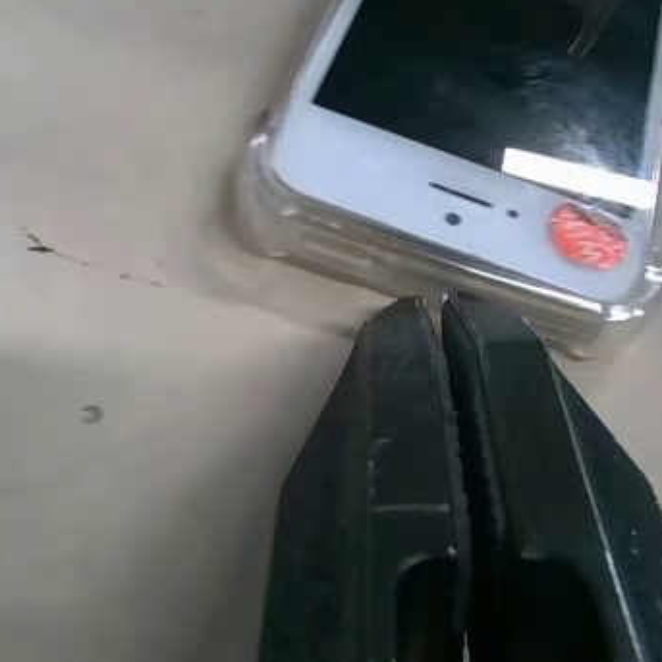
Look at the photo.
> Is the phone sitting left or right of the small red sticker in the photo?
Left
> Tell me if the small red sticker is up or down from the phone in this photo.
Down
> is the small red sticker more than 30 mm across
No
